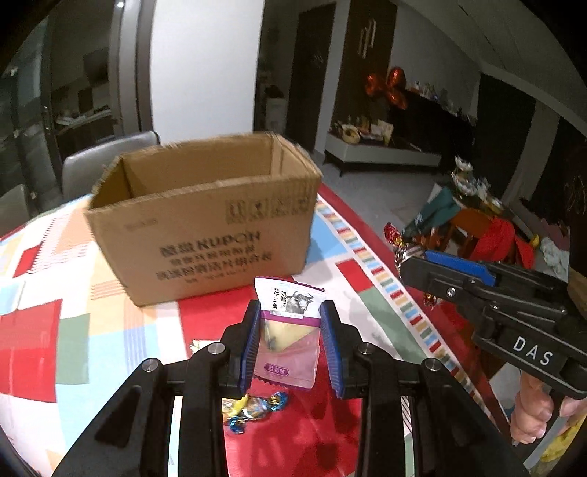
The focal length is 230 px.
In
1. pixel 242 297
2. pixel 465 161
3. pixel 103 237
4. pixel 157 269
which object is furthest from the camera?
pixel 465 161

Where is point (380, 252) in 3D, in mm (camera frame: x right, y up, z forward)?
(150, -5, 359)

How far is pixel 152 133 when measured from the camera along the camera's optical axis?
0.48 metres

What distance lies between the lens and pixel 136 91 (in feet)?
2.55

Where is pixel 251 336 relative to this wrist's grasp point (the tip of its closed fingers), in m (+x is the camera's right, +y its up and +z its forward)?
(-0.016, -0.001, -0.043)

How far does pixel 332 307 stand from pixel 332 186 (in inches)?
82.03

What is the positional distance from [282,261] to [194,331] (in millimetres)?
134

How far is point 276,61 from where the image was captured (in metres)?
2.61

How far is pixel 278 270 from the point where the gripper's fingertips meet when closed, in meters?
0.15

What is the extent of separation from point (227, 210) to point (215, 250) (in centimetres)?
4.9

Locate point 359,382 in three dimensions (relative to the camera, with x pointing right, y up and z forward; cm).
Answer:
(2.3, -4.5, 6.5)

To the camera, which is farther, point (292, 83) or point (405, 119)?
point (292, 83)

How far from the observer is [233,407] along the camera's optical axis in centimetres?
16.3

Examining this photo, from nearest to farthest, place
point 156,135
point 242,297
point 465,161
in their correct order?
1. point 242,297
2. point 156,135
3. point 465,161

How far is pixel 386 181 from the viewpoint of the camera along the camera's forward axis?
93.10 inches

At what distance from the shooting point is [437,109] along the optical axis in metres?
2.26

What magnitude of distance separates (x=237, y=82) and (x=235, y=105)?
14.4 cm

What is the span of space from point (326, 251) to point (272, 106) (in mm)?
3344

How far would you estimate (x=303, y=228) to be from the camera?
0.797 ft

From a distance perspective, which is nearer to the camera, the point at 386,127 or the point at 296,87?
the point at 386,127

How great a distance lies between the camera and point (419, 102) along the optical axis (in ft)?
6.96

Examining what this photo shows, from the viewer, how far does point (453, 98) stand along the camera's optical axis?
2.27m

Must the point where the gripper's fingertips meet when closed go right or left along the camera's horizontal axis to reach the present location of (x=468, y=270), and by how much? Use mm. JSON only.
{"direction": "right", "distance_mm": 117}

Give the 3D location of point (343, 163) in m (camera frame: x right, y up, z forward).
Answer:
(0.557, 0.916, 2.237)

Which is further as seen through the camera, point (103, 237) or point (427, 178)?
point (427, 178)

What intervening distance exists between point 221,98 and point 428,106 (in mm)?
2789

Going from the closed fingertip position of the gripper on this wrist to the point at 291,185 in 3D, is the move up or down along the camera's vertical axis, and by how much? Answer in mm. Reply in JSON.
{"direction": "up", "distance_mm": 92}
